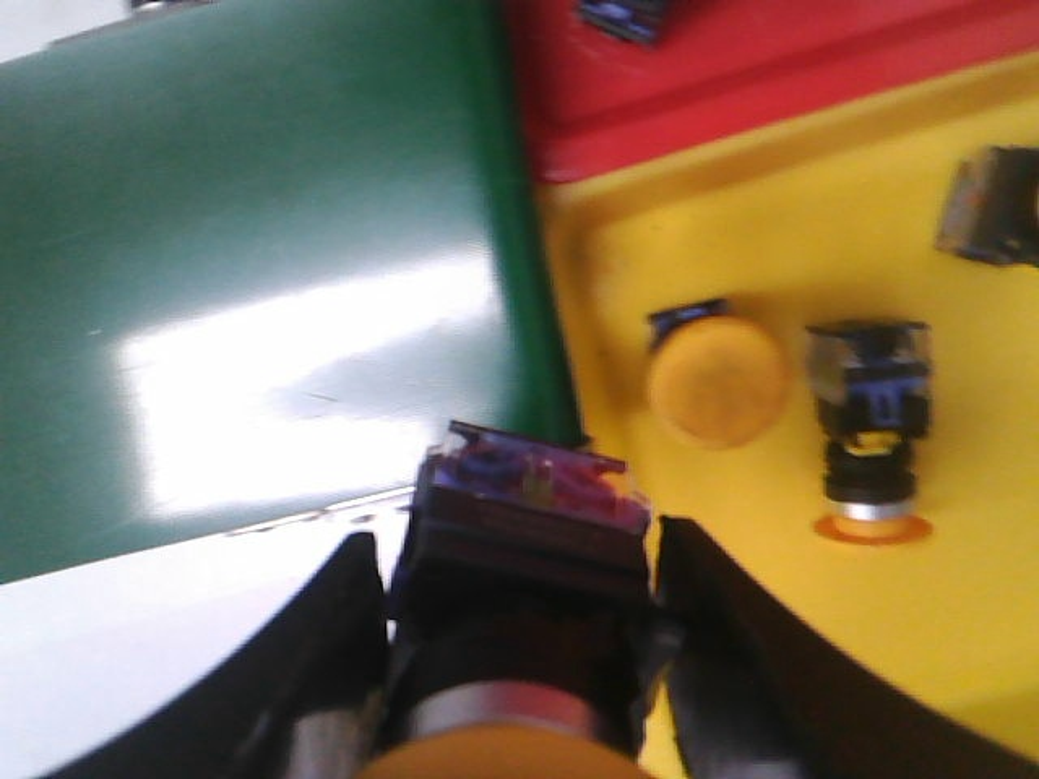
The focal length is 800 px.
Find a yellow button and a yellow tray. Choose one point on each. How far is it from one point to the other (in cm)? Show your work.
Yellow button: at (719, 374), depth ≈ 22.0 cm
Yellow tray: at (802, 219), depth ≈ 28.6 cm
Offset across the image ≈ 7.1 cm
Depth offset = 28.6 - 22.0 = 6.6 cm
Straight-line distance = √(offset across the image² + depth offset²) = √(7.1² + 6.6²) = 9.7 cm
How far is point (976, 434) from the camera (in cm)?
29.0
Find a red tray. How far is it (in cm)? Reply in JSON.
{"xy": [734, 65], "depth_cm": 27.9}
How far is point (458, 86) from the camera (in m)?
0.223
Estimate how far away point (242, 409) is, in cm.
24.0
